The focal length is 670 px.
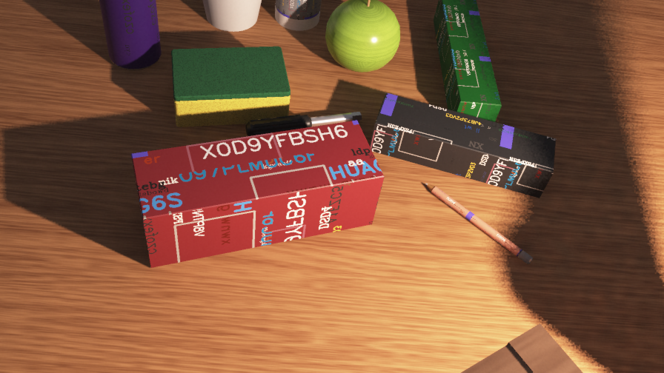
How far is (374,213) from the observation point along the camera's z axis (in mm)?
583

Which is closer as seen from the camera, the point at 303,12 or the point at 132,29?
the point at 132,29

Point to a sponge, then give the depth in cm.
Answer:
(229,85), 63.3 cm

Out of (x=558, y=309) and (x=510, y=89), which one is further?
(x=510, y=89)

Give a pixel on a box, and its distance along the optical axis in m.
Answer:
(465,60), 0.703 m

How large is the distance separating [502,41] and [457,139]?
0.233 metres

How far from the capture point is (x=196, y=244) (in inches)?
21.10

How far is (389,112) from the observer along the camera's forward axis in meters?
0.637

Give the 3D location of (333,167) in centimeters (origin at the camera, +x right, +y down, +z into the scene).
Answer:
(0.1, -1.5, 54.5)

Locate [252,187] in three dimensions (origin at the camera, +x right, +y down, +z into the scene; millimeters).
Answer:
(-62, 1, 522)

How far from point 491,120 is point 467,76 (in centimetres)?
5.2

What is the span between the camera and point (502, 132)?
2.086 ft

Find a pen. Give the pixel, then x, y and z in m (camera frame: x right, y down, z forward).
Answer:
(480,224), at (0.134, 0.034, 0.601)

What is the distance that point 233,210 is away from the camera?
517mm

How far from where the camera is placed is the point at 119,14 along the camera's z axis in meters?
0.636

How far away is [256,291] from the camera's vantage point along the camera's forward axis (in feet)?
1.766

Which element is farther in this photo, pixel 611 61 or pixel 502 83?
pixel 611 61

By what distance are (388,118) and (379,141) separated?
25mm

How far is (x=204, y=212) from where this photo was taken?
0.508m

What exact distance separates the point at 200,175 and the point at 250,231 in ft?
0.202
